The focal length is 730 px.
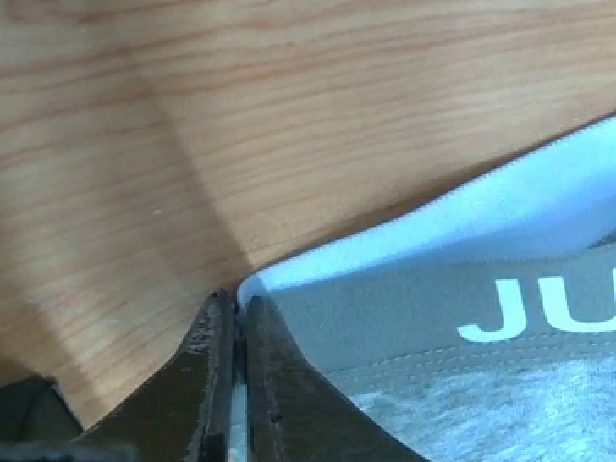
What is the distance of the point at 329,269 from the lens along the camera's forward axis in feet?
0.491

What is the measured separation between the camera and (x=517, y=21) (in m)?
0.127

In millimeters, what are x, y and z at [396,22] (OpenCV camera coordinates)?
(15, -35, 125)

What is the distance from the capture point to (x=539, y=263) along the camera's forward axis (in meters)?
0.150

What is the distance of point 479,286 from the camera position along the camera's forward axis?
0.498 feet

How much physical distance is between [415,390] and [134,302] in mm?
64

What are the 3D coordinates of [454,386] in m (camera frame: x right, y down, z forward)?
(0.032, 0.034, 0.164)

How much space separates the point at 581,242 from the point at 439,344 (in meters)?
0.035

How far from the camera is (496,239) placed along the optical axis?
14.8 cm

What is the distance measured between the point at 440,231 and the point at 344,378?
1.56 inches

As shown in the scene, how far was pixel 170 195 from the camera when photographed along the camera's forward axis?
138mm

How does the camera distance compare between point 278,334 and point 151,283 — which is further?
point 151,283

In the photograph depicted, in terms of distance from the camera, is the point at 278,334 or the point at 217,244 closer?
the point at 278,334

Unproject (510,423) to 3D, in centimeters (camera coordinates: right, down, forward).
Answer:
(4.6, 4.4, 17.1)

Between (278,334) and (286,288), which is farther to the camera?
(286,288)

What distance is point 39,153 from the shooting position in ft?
0.431

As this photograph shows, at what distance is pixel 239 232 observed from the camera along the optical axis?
0.472 ft

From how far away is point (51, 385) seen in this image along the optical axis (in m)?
0.159

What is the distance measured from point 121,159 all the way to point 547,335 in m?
0.094

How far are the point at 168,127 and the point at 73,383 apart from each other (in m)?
0.066
